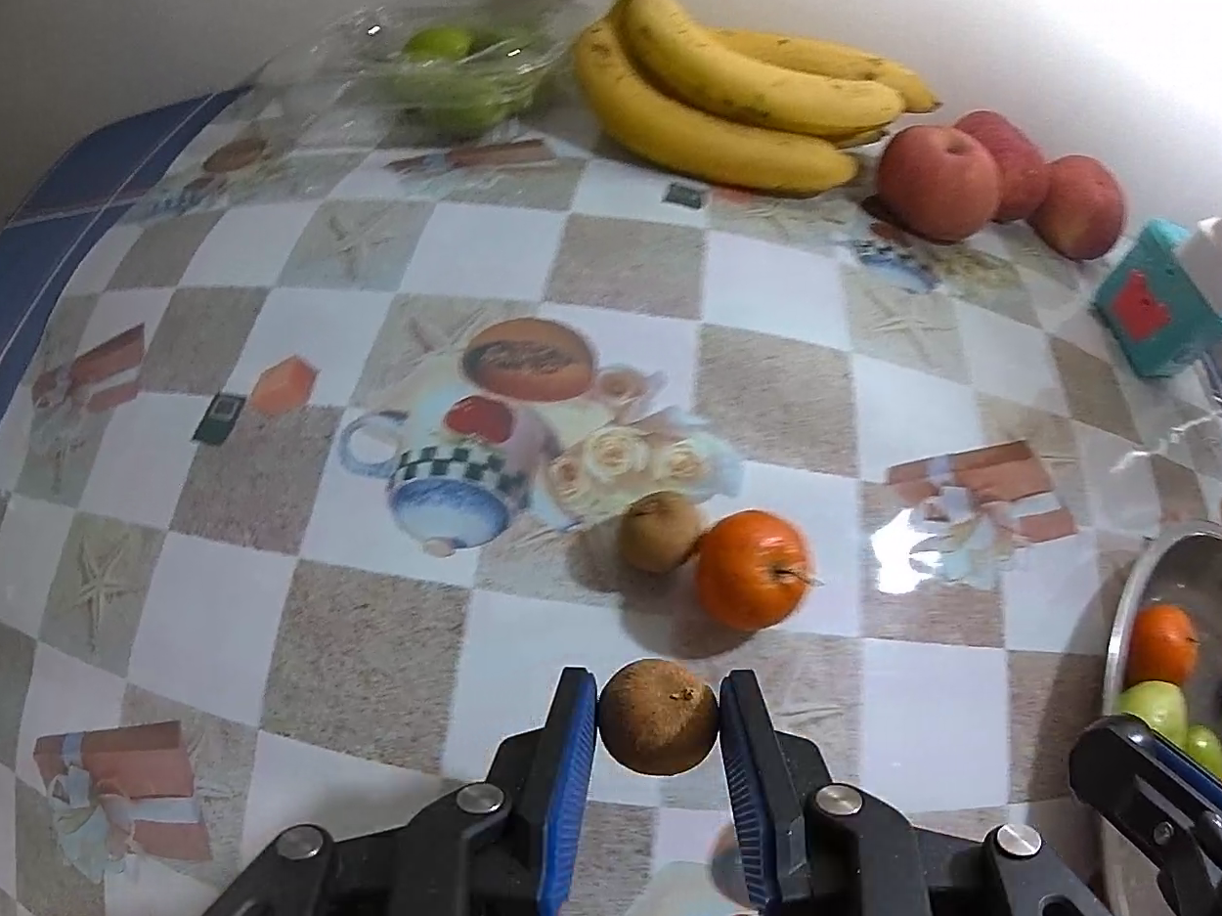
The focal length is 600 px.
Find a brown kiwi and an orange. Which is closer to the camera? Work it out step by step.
Brown kiwi: at (658, 717), depth ≈ 11.5 cm
Orange: at (751, 568), depth ≈ 17.3 cm
Depths: 11.5 < 17.3
Answer: brown kiwi
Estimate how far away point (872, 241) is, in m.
0.285
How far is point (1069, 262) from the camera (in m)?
0.329
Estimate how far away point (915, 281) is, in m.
0.276
